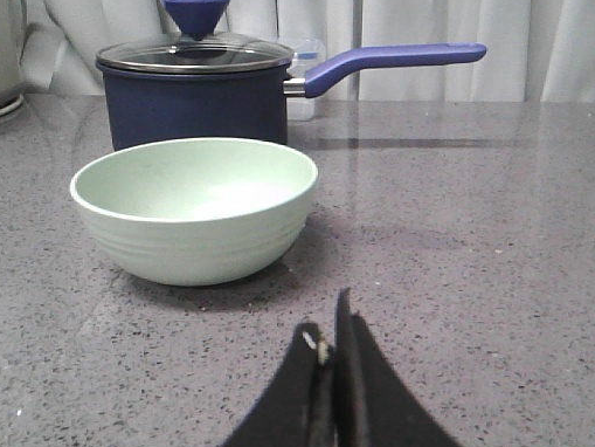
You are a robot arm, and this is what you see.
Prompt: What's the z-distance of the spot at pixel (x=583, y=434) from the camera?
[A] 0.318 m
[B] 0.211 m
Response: [B]

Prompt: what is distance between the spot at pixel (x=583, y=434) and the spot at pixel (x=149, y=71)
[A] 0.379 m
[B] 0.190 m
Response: [A]

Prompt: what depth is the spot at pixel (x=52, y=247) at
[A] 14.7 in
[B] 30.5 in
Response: [A]

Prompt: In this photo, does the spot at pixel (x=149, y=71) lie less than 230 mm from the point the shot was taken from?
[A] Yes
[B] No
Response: [B]

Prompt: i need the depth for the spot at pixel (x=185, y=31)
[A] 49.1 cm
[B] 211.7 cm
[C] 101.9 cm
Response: [A]

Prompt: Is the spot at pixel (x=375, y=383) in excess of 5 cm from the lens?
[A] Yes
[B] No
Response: [A]

